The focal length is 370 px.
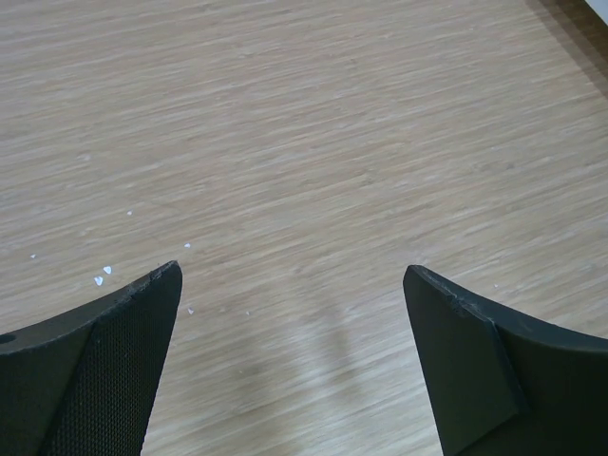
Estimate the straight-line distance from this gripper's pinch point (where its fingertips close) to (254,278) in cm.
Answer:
16.0

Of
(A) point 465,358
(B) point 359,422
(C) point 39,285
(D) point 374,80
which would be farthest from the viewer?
(D) point 374,80

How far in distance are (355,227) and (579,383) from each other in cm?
26.6

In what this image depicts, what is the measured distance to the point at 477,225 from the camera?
332mm

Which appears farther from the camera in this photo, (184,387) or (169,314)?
(184,387)

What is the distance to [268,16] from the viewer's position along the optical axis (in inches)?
16.30

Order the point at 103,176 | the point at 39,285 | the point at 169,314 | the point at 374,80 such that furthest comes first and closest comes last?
the point at 374,80 > the point at 103,176 > the point at 39,285 > the point at 169,314

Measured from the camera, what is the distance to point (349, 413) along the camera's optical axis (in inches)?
10.63

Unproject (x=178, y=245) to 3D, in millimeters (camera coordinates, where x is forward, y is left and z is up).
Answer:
(310, 105, -13)

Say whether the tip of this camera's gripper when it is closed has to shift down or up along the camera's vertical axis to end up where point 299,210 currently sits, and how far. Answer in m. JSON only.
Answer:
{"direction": "up", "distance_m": 0.035}

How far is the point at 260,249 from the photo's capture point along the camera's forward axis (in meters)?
0.313

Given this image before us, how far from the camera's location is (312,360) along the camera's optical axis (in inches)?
11.11

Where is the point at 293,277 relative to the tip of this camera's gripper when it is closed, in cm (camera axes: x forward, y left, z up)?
(15.6, 0.6, -2.1)

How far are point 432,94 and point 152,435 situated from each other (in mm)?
392

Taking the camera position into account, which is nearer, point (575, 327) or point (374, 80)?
point (575, 327)

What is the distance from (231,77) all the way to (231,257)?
19.3cm

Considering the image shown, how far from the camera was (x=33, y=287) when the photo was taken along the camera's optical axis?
29.0 cm

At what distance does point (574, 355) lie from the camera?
0.061 metres

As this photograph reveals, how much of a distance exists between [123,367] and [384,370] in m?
0.223

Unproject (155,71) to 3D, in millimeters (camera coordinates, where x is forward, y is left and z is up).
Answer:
(377, 152, 161)

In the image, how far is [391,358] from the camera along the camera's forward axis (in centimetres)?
28.6

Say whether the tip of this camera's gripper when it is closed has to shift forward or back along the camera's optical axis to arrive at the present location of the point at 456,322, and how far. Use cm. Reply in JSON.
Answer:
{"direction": "back", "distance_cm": 4.4}

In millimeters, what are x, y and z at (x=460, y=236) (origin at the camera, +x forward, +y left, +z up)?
(327, -137, -5)

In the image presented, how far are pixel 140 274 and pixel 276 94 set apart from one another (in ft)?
0.703

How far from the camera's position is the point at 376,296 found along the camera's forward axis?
30.3 cm

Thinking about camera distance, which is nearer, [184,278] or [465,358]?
[465,358]

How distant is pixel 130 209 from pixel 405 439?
28.3 centimetres
